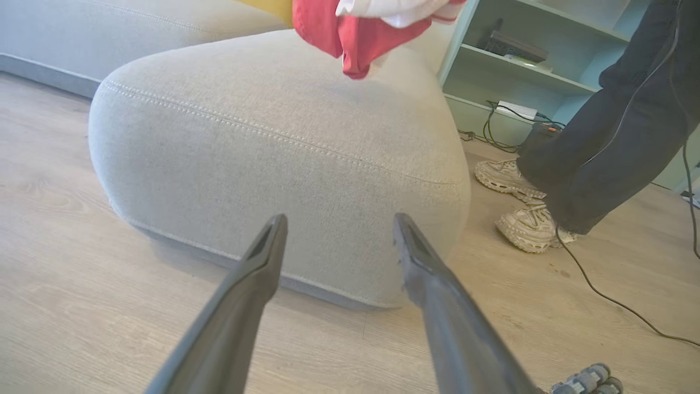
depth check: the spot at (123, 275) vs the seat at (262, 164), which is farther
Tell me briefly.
The spot at (123, 275), it's more distant.
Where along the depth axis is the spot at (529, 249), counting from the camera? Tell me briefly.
32.1 inches, roughly.
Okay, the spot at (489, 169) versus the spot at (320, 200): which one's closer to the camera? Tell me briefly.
Closer: the spot at (320, 200)
